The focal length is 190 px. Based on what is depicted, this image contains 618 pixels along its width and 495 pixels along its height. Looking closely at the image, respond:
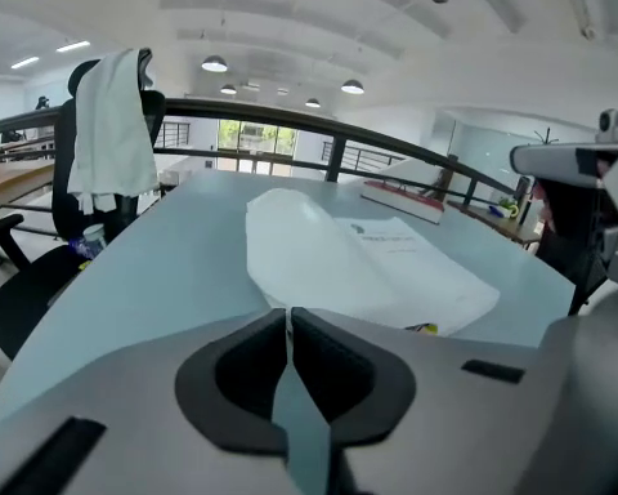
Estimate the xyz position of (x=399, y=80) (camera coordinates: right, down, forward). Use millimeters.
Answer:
(2457, -4127, 3663)

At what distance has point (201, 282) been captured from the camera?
19.2 centimetres

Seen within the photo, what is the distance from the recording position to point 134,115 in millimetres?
336

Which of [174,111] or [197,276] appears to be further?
[174,111]

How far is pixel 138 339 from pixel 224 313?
3.07 inches

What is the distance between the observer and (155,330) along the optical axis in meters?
0.131

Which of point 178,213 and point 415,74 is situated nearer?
point 178,213

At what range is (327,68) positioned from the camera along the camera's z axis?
13.824ft

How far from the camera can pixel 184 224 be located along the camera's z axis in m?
0.280

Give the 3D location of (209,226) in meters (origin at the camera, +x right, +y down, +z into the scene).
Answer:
(-0.164, -0.032, 0.294)

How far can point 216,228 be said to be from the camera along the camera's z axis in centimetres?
29.3

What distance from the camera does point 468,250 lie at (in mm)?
426

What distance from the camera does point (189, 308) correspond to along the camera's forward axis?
162 mm

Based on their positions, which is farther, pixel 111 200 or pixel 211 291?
pixel 111 200

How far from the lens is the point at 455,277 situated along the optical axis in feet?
0.897

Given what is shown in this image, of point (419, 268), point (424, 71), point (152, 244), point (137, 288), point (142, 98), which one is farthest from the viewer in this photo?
point (424, 71)

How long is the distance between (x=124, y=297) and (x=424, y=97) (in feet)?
18.024

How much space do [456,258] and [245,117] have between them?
0.876 meters

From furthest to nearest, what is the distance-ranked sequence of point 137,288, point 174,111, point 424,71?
point 424,71
point 174,111
point 137,288

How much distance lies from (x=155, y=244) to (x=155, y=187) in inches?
14.30

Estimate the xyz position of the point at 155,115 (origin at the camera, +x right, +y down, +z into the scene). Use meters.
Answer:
(-0.448, -0.375, 0.381)

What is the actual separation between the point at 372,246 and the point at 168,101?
2.983 ft

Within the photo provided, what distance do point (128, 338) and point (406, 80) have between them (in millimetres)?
5963
